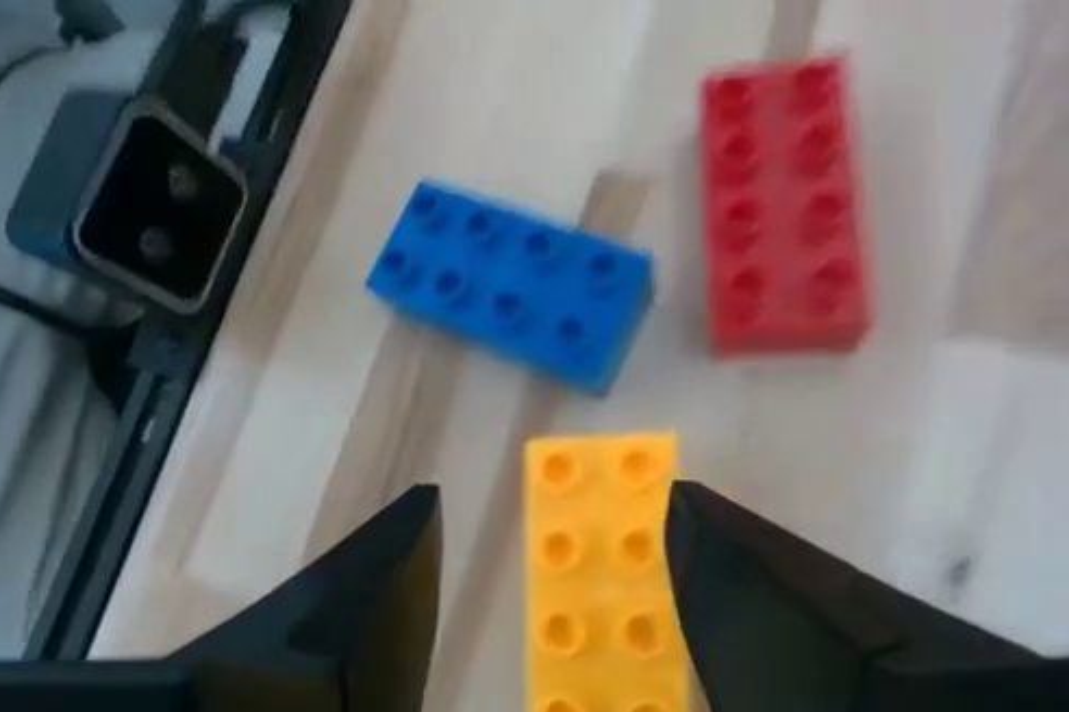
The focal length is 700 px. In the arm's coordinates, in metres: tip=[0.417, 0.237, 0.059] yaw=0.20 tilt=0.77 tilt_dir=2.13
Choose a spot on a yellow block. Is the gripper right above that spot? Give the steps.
Yellow block: pixel (605, 591)
Spot straight below the gripper: (597, 544)
Error right in the image ≈ 0.000 m
Error up in the image ≈ -0.008 m
Image right, in the arm's axes = (cos(yaw), sin(yaw)) = (cos(0.20), sin(0.20)) = (0.980, 0.199)
Image up, in the arm's axes = (-sin(yaw), cos(yaw)) = (-0.199, 0.980)
Move = error right × image right + error up × image up = 0.000 × (0.980, 0.199) + (-0.008) × (-0.199, 0.980) = (0.002, -0.008) m
Target = tip + move = (0.417, 0.237) + (0.002, -0.008) = (0.419, 0.229) m
Length of the move = √(0.002² + (-0.008)²) = 0.008 m
Lined up (within 0.02 m)? 0.008 < 0.02, so yes
